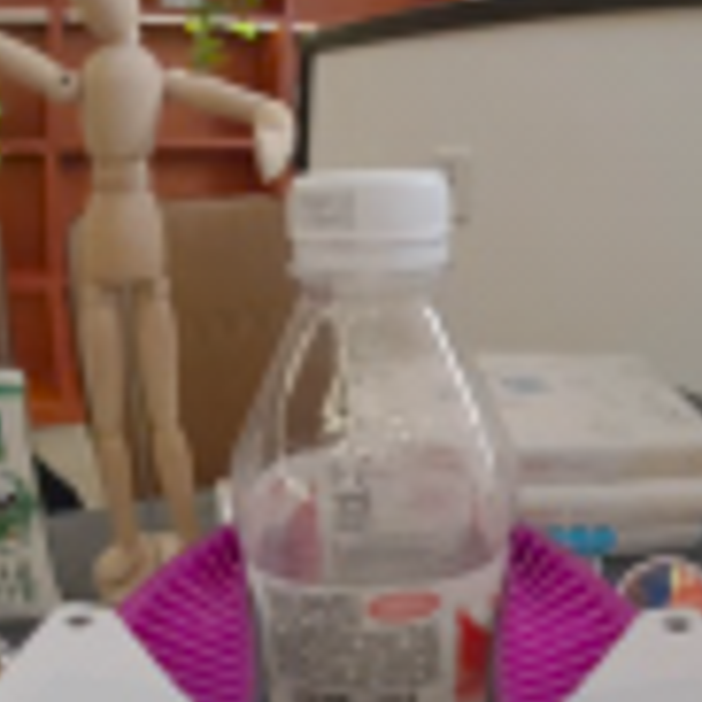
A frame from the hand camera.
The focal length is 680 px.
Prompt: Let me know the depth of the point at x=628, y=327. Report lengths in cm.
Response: Approximately 69.3 cm.

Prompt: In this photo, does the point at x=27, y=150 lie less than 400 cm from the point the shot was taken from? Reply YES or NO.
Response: YES.

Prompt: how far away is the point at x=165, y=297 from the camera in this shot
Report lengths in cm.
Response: Approximately 30.0 cm.

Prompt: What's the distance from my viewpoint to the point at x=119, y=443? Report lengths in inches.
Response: Approximately 12.2 in.

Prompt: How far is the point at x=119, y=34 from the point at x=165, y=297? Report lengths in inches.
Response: Approximately 4.7 in.

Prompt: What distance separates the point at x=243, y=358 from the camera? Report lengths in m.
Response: Approximately 0.993 m.

